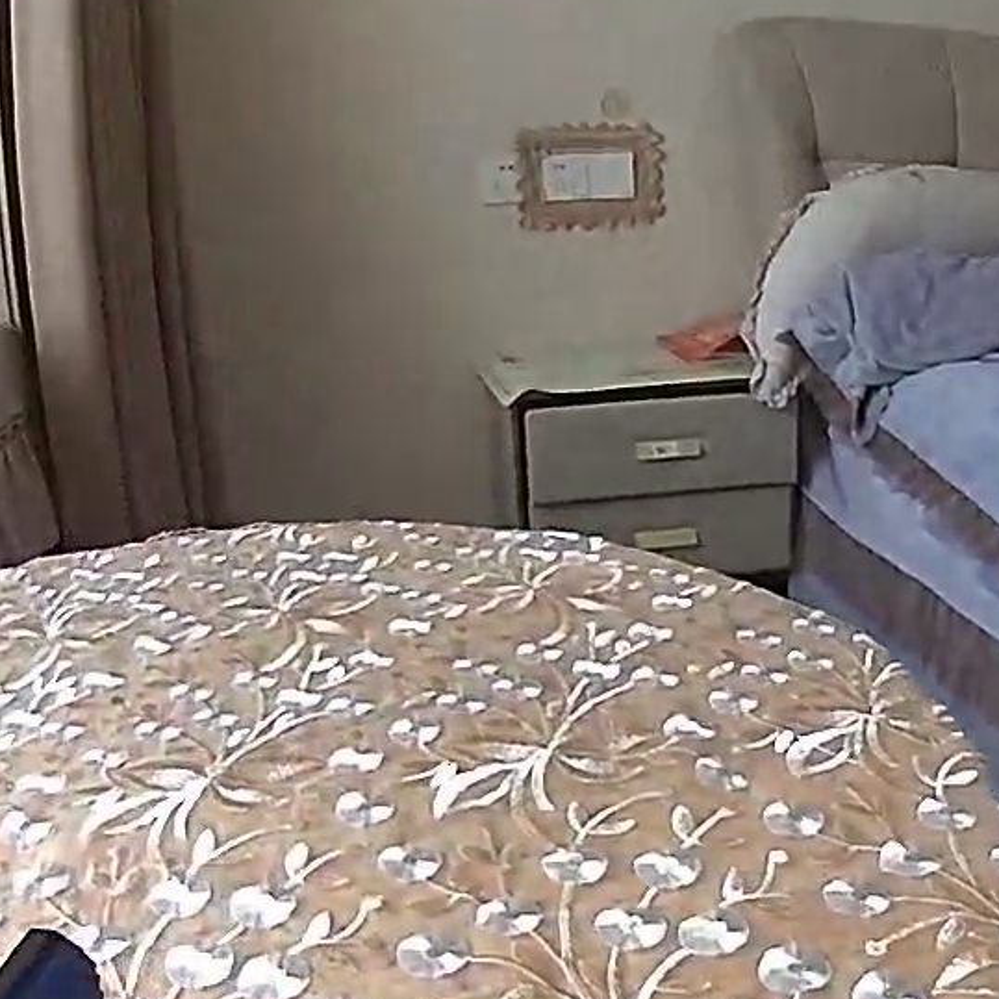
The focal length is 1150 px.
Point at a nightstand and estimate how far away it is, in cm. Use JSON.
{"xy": [631, 443], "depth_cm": 176.5}
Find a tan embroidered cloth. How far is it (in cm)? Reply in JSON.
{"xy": [547, 920], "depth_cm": 39.7}
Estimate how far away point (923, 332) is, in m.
1.608
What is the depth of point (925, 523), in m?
1.479
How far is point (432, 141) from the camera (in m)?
1.910
